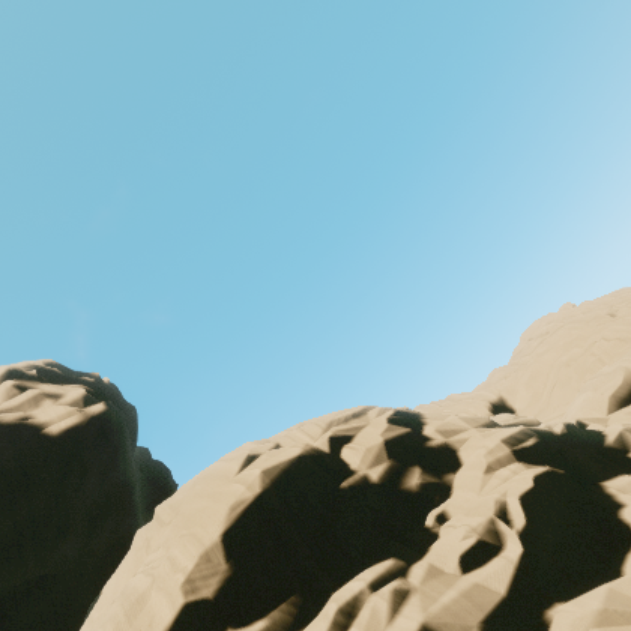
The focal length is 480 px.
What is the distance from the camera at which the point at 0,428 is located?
2637 centimetres

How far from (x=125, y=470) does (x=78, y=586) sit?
876cm

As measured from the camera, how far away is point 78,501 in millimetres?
26625

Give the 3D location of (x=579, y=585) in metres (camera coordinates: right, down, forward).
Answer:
(6.76, 7.08, 12.71)

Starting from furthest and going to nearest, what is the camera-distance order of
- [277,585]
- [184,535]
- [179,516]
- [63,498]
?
[63,498] > [179,516] > [184,535] > [277,585]

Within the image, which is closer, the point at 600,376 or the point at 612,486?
the point at 612,486

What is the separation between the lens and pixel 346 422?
18.5m

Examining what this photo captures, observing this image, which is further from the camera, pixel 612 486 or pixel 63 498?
pixel 63 498

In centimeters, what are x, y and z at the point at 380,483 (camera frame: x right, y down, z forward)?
(208, 560, 1571)

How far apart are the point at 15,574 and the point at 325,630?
19510mm

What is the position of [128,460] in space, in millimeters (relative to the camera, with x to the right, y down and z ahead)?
(-13384, 10496, 32475)

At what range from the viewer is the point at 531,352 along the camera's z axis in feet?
123

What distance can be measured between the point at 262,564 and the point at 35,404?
26.2 metres

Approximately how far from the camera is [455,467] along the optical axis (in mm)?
16771

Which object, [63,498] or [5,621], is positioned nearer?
[5,621]

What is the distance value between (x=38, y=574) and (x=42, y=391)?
13.7 m

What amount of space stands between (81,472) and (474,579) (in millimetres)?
23945

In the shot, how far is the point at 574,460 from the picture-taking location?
16.9 m

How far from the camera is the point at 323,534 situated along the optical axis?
13394 millimetres

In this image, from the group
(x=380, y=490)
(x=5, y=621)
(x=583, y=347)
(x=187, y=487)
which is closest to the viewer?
(x=380, y=490)

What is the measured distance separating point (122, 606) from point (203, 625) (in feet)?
7.54

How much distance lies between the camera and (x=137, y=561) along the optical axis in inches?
652

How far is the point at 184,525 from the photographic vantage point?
13.4 meters
